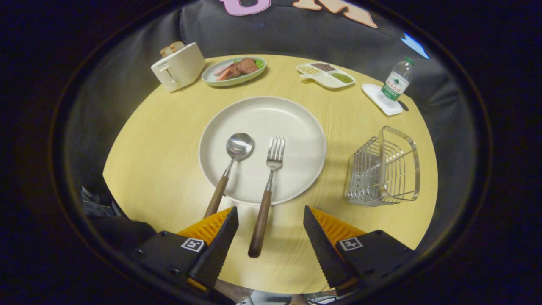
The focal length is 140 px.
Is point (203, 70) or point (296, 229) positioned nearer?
point (296, 229)

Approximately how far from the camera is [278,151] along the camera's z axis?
0.779 feet

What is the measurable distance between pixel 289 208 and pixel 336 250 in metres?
0.14

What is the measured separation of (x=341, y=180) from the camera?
0.21 metres

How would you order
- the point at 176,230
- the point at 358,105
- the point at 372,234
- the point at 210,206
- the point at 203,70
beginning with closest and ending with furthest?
the point at 372,234 → the point at 210,206 → the point at 176,230 → the point at 358,105 → the point at 203,70

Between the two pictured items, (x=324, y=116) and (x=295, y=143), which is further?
(x=324, y=116)

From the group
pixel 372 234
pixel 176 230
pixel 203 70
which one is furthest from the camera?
pixel 203 70

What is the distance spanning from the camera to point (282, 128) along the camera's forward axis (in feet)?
0.84

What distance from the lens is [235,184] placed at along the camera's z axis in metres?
0.21

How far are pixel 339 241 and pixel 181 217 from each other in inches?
9.83

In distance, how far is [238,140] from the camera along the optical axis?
0.787ft

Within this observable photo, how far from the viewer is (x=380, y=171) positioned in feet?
0.40

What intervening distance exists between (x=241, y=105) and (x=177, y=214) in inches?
10.93

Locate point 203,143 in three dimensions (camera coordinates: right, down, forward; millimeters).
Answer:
(-125, -29, 224)

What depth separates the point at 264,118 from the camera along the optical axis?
0.27 meters

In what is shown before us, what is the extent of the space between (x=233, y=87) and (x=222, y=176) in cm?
30.2

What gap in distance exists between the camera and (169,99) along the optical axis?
348 millimetres

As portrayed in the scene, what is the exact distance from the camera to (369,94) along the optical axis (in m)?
0.30

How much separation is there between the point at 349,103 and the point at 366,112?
0.05 metres

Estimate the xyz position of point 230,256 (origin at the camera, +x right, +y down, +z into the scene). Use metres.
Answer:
(-0.070, 0.183, 0.162)

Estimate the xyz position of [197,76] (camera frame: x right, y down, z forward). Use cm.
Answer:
(-27.1, -33.7, 35.5)

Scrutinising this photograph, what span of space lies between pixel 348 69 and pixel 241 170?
57.3cm

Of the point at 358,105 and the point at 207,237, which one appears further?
the point at 358,105
